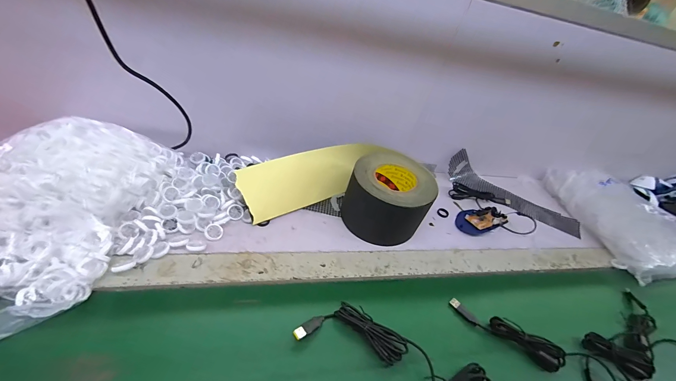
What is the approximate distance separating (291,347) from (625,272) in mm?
712

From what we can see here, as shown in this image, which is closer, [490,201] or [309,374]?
[309,374]

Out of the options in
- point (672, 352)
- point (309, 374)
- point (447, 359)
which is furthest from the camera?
point (672, 352)

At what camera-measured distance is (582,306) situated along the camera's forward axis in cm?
52.8

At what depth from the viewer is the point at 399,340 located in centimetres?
38.6

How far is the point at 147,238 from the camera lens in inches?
16.77

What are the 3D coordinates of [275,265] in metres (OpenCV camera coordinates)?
(-0.095, 0.115, 0.453)

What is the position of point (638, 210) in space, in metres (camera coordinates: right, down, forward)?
(0.734, 0.048, 0.721)

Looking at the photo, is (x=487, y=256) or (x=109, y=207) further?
(x=487, y=256)

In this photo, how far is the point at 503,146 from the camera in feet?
2.969

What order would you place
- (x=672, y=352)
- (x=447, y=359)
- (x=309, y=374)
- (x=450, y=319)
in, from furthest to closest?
1. (x=672, y=352)
2. (x=450, y=319)
3. (x=447, y=359)
4. (x=309, y=374)

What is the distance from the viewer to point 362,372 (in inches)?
14.21

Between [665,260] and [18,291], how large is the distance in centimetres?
108.6

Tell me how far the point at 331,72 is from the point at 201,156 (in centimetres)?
32.8

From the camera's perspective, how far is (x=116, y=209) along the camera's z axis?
16.73 inches

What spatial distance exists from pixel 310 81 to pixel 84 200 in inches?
18.24

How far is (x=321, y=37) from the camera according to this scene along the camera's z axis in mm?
610

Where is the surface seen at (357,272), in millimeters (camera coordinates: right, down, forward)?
(32, 132, 478)

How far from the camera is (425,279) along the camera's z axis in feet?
1.620

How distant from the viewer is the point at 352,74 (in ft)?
2.173

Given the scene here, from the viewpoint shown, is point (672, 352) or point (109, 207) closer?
point (109, 207)

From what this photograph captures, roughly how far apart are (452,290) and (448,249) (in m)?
0.095

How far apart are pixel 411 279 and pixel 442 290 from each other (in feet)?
0.175
